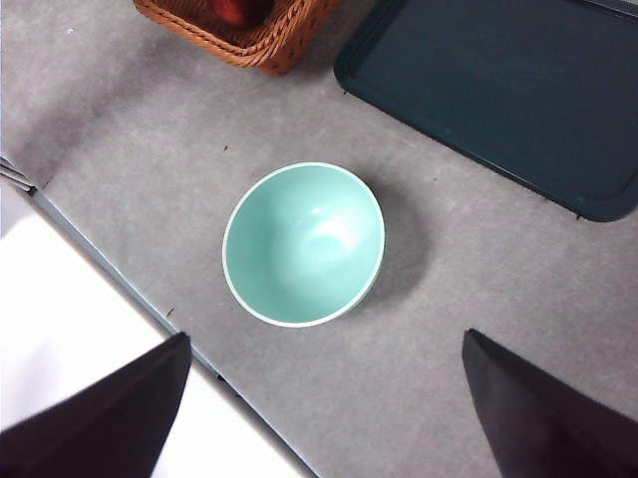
**How far must you still advance to be level with the brown woven wicker basket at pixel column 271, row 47 in centimeters? No need to be exact.**
29

**Depth of the dark tray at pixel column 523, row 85 from the viewer in centimeters? No need to be exact.**
35

**how far from the teal bowl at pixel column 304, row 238 are the gripper tips right now
Report lengths in centimeters. No need to be exact.**
25

**Please give the horizontal and the vertical move that line up the jaws with the brown woven wicker basket. Report lengths in centimeters. No need to be exact.**
left: 4, then up: 8

**How much should the hand move in the plane normal to the approach direction to point right at the dark tray in centimeters? No need to be exact.**
right: 15, then up: 6

